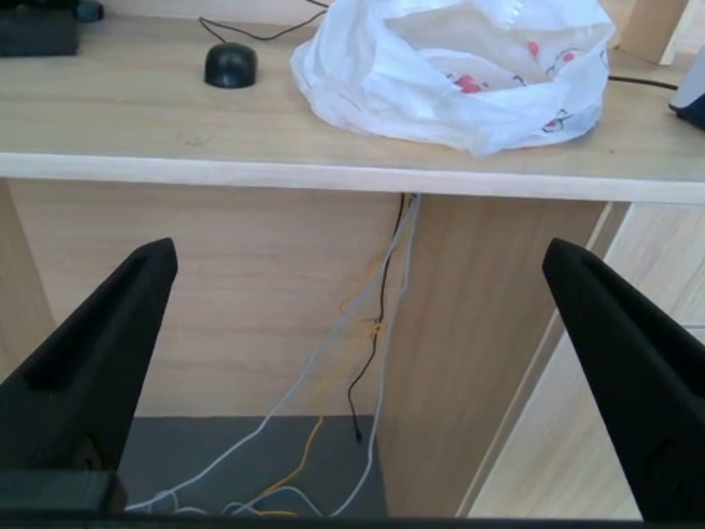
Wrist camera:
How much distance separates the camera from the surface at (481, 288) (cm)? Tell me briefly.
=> Roughly 66.1 centimeters from the viewpoint.
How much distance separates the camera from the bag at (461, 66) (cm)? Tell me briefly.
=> Roughly 57.3 centimeters from the viewpoint.
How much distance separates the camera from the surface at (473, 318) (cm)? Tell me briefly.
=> Roughly 68.6 centimeters from the viewpoint.
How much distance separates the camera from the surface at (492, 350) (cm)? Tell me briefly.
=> Roughly 63.0 centimeters from the viewpoint.
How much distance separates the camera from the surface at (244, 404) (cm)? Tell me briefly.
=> Roughly 126.6 centimeters from the viewpoint.
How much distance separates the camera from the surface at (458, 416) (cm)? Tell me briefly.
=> Roughly 73.0 centimeters from the viewpoint.
